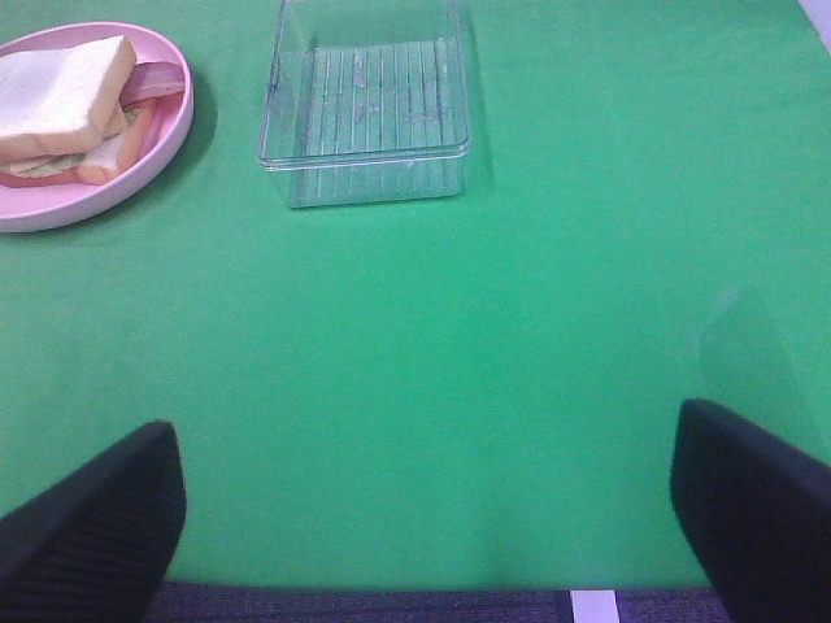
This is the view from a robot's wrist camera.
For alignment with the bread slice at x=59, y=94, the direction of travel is left.
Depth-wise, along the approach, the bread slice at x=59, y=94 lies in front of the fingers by 37.2 cm.
